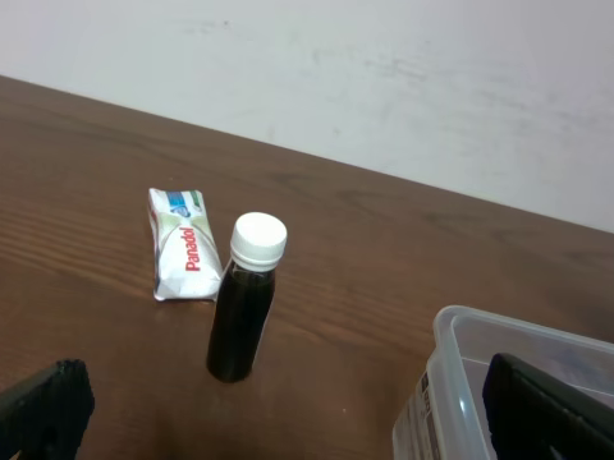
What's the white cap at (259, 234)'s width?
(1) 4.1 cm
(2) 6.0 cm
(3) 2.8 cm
3

